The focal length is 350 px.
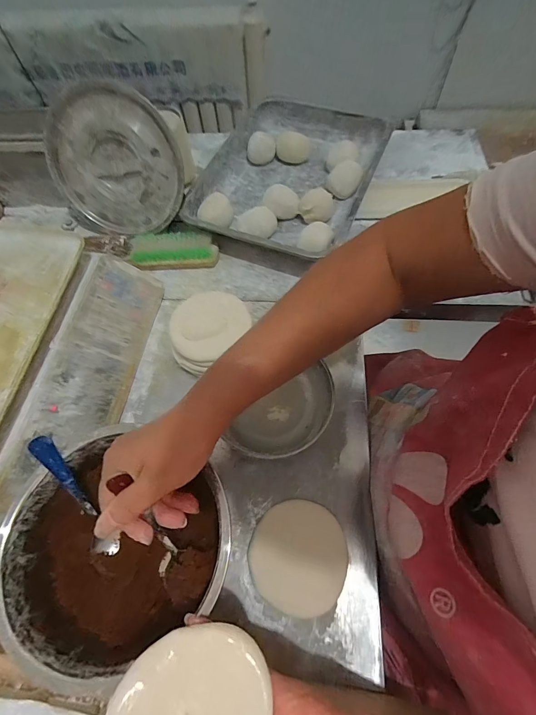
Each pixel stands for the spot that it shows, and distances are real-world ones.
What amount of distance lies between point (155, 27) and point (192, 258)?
960 millimetres

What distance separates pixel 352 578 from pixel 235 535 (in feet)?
0.438

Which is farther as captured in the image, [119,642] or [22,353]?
[22,353]

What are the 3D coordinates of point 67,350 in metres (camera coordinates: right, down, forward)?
(-0.241, -0.008, 0.416)

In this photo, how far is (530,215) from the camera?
201 mm

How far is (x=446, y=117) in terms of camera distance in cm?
119.3

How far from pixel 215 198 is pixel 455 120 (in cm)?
120.6

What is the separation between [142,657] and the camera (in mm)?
239

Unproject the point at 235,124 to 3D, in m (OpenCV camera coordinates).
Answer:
(-0.113, -0.813, 1.207)

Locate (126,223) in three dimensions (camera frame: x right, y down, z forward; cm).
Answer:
(-22.9, -21.7, 55.9)

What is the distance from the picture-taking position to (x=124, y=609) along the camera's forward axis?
0.338 m

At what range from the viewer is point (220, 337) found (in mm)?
428

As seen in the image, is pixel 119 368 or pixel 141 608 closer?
pixel 141 608

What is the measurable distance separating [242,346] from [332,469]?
0.218 meters

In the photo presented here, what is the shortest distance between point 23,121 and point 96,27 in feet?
1.686

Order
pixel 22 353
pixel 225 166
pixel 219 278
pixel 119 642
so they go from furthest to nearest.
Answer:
pixel 225 166, pixel 219 278, pixel 22 353, pixel 119 642

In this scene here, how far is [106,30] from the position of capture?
102.5cm

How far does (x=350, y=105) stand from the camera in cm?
121.3

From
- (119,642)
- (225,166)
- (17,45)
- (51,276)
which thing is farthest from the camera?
(17,45)

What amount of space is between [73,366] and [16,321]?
0.266ft

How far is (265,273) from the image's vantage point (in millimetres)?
541

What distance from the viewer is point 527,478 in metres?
0.212
